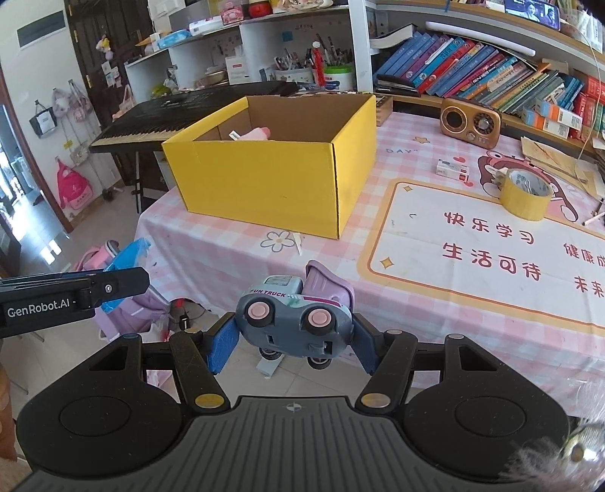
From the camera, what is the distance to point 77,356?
1.06 m

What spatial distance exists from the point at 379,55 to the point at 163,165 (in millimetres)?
1255

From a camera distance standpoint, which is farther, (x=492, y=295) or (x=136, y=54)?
(x=136, y=54)

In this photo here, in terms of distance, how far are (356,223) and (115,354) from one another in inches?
11.97

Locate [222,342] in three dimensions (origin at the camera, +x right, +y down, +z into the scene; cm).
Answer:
(-2.8, 3.7, 10.9)

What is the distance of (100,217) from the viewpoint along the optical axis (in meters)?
2.02

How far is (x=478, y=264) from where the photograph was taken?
26.1 centimetres

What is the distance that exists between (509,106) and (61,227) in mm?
3043

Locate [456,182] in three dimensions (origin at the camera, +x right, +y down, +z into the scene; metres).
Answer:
(0.258, -0.107, 0.378)

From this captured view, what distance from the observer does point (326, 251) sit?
310 millimetres

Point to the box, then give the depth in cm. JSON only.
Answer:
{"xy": [264, 182], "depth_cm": 30.2}

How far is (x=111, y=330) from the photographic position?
895 mm

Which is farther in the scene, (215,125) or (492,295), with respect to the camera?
(215,125)

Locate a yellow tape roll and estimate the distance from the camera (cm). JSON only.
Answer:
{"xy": [525, 194], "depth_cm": 27.9}

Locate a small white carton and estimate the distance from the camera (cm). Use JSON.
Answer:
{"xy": [452, 169], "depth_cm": 37.9}

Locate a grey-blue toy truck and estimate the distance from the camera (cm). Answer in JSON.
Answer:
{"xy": [295, 322], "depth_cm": 11.6}

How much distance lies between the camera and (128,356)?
0.226 feet

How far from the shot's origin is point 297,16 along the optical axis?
2.294 ft

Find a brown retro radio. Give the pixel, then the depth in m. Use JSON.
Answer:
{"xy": [470, 123], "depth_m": 0.450}

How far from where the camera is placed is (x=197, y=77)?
1.05 metres

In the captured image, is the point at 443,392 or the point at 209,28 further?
the point at 209,28

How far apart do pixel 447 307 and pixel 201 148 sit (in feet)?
1.03
